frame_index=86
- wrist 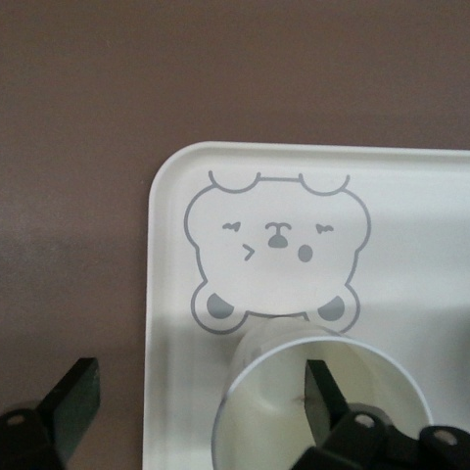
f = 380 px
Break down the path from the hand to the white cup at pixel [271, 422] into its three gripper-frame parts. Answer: For the tool tip to get to the white cup at pixel [271, 422], move it 35 mm right, 40 mm down and 36 mm forward.
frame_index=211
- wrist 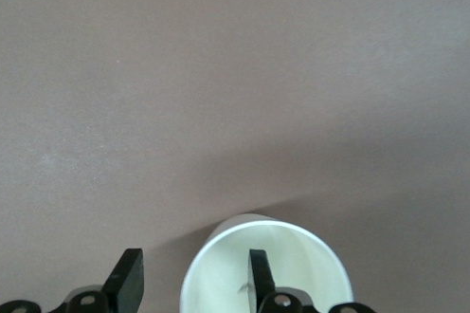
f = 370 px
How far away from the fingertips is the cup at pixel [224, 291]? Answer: Straight-line range from the fingertips to the cup at pixel [224, 291]: 80 mm.
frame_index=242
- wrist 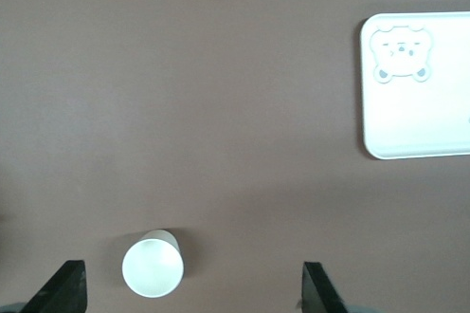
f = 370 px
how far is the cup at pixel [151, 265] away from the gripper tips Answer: From the end effector fingertips to the cup at pixel [151, 265] it is 331 mm.
